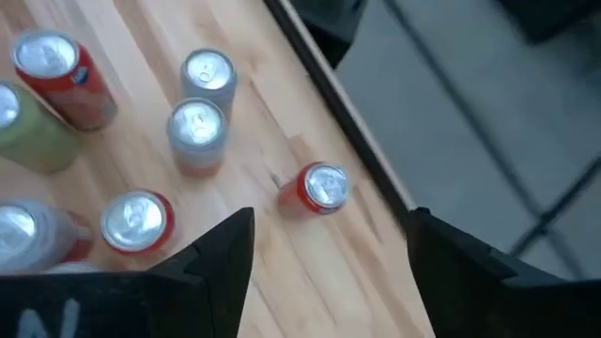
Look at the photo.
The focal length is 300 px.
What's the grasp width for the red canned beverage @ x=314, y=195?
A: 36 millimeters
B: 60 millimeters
B
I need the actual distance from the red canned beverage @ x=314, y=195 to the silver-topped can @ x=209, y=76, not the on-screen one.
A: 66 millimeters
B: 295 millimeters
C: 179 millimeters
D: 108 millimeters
C
